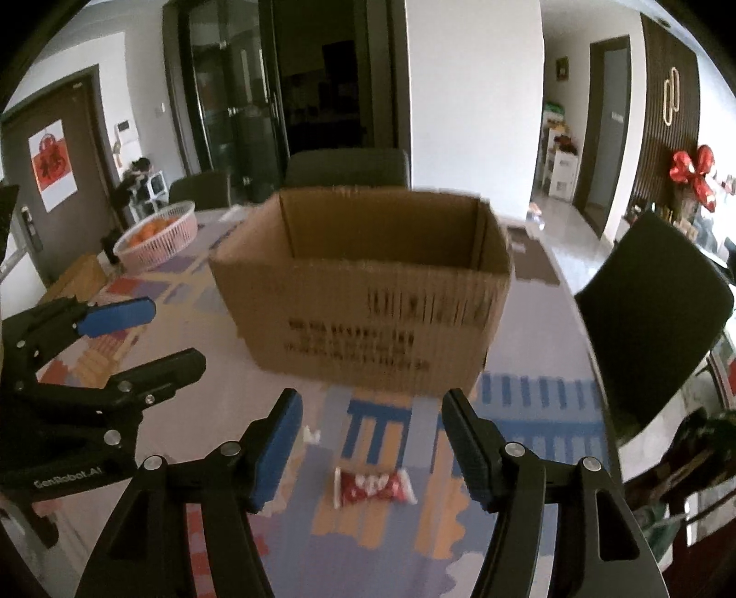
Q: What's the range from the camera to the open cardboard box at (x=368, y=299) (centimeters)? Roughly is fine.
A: Around 19 cm.
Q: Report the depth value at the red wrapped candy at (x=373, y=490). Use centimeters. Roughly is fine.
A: The red wrapped candy at (x=373, y=490) sits about 19 cm away.
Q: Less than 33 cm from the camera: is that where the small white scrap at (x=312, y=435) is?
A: Yes.
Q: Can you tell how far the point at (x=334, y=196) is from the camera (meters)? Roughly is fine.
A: Estimated at 0.29 m.
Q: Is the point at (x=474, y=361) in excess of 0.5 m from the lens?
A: No.
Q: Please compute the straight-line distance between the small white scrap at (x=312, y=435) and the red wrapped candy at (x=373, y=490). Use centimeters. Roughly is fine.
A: About 8 cm apart.
